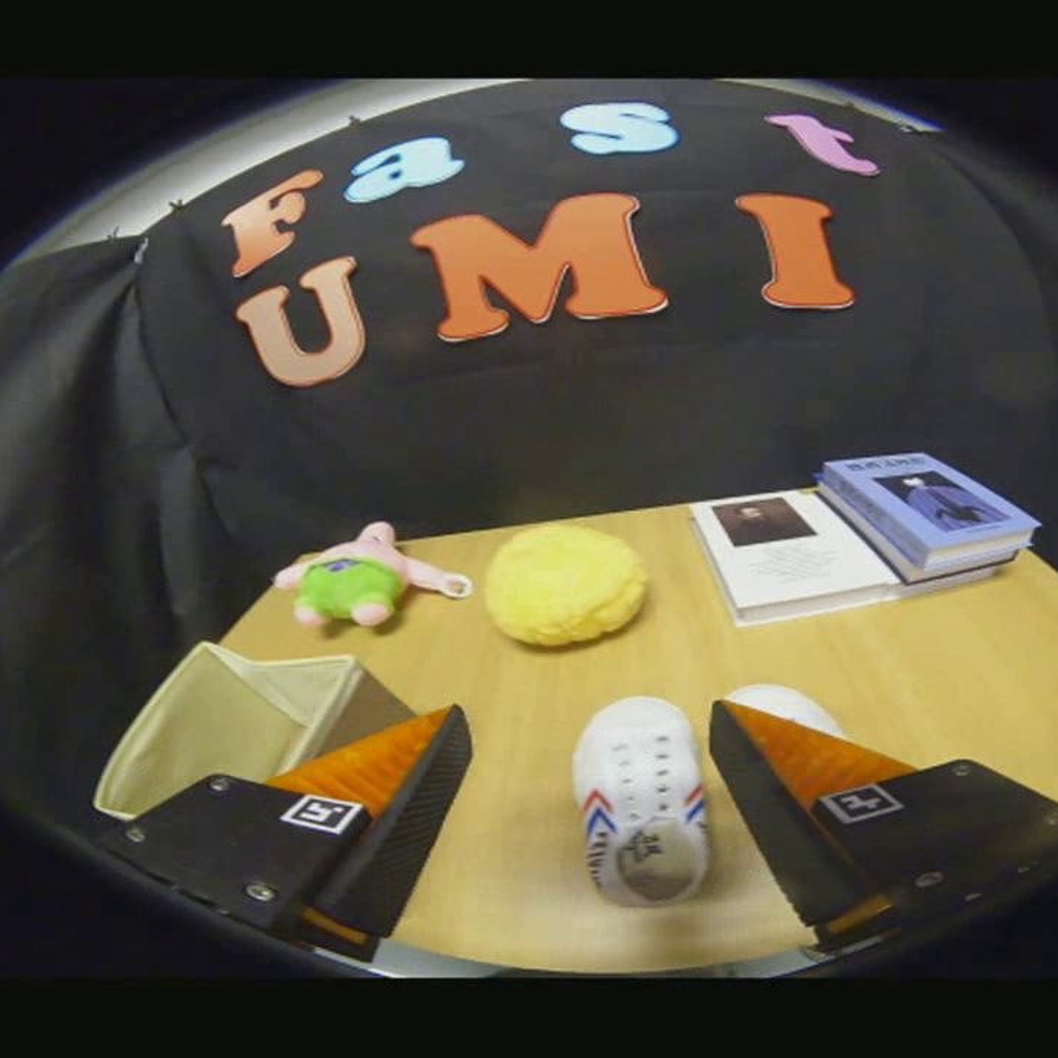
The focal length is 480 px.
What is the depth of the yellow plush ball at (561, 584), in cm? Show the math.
Physical size: about 15.5 cm
Edge pixels: (485, 584), (645, 584)
Size in the image = 645 - 485 = 160 px
Depth = focal length * physical size / size in the image = 480 * 15.5 / 160 = 46.5 cm
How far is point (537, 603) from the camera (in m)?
0.420
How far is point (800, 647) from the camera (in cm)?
41.0
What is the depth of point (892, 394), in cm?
68.1
